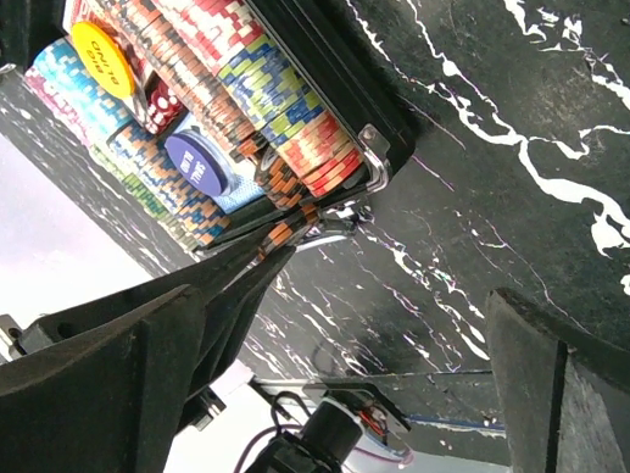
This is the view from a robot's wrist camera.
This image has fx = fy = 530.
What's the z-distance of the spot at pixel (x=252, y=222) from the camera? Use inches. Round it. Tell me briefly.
13 in.
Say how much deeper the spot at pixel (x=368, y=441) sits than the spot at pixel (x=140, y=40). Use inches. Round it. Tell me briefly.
The spot at pixel (x=368, y=441) sits 17 in further back.
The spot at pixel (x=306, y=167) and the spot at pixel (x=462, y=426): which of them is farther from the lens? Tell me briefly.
I think the spot at pixel (x=462, y=426).
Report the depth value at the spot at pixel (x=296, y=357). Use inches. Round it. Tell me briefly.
Approximately 25 in.
